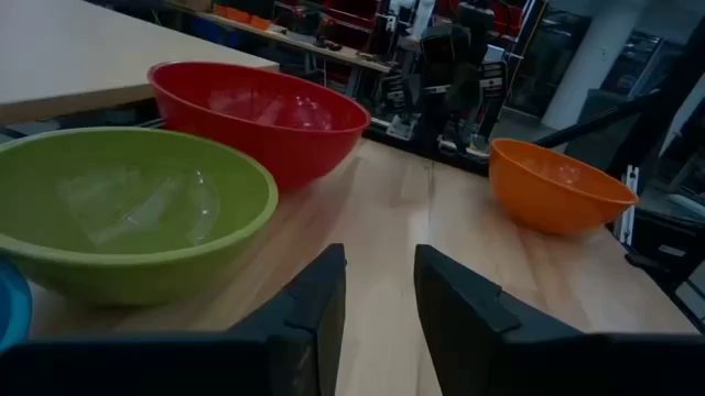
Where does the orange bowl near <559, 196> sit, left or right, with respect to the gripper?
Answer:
right
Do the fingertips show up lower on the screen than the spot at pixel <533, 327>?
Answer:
no
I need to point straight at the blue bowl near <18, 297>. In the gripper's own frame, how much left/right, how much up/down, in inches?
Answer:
left: 6.6 in, then down: 1.7 in
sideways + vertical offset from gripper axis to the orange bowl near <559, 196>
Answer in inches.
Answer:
right: 10.1 in, then down: 3.9 in
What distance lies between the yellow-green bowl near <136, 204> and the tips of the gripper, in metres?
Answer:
around 0.290 m
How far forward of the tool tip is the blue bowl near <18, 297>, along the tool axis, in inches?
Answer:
around 1.7 in
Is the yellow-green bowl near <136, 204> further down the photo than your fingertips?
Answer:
no
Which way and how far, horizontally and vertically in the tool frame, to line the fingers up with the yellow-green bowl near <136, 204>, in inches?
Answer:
left: 8.1 in, then down: 2.1 in
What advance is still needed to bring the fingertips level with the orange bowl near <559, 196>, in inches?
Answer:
around 13.7 in
